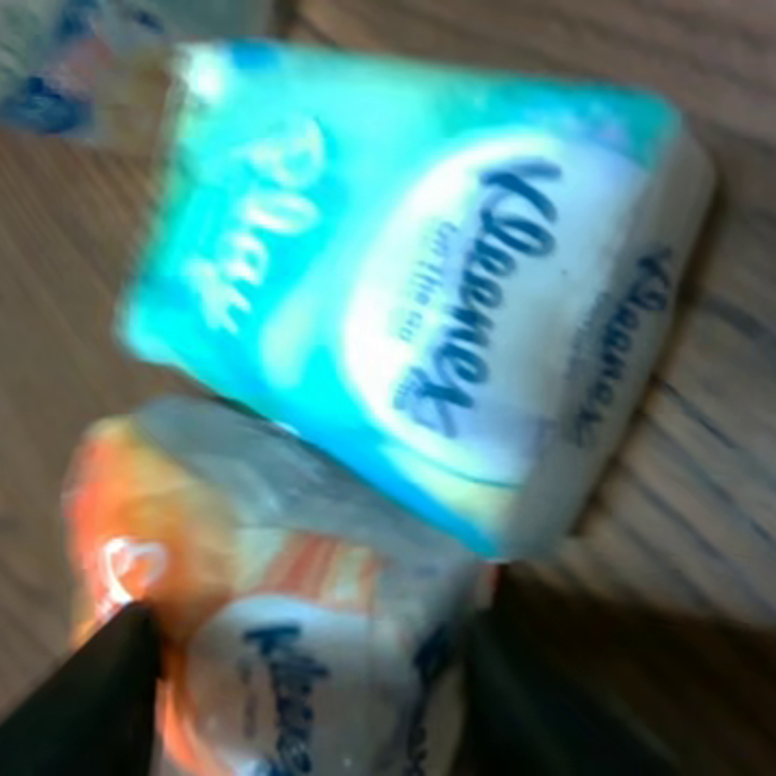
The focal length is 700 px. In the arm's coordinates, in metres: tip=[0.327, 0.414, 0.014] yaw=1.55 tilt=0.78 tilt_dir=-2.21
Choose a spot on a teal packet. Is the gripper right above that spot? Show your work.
Teal packet: at (430, 216)
Going straight down, the gripper lands at: (328, 641)
Error right in the picture: about 0.020 m
Error up in the picture: about 0.052 m
Picture right, in the arm's axes = (cos(yaw), sin(yaw)) = (cos(1.55), sin(1.55)) = (0.021, 1.000)
Picture up, in the arm's axes = (-sin(yaw), cos(yaw)) = (-1.000, 0.021)
Move = error right * picture right + error up * picture up = 0.020 * (0.021, 1.000) + 0.052 * (-1.000, 0.021) = (-0.052, 0.021) m
Goal = tip + move = (0.327, 0.414) + (-0.052, 0.021) = (0.275, 0.435) m
Length of the move = sqrt((-0.052)^2 + 0.021^2) = 0.056 m
Lined up (within 0.02 m)? 0.056 >= 0.02, so no
